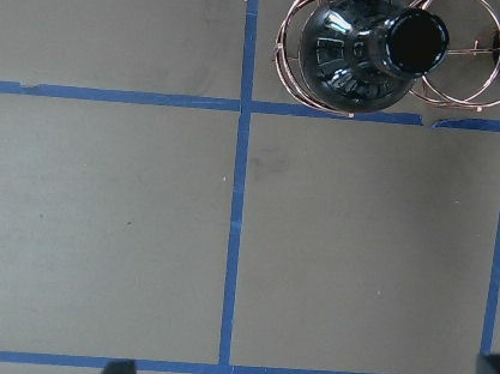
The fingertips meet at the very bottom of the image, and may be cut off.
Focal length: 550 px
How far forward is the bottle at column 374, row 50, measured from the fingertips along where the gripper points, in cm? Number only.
8.8
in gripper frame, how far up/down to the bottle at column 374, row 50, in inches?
up: 3.9
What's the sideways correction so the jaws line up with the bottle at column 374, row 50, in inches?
right: 1.4
